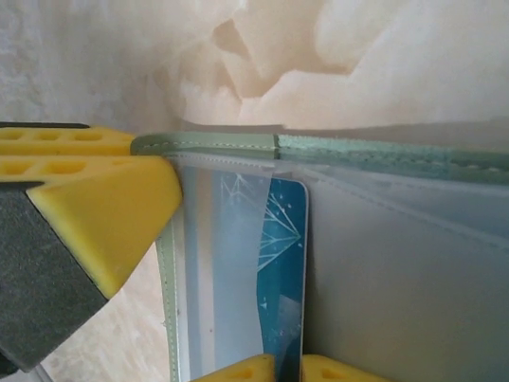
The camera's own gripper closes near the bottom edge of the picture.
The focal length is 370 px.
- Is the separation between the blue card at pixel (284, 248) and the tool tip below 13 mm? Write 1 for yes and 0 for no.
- 0
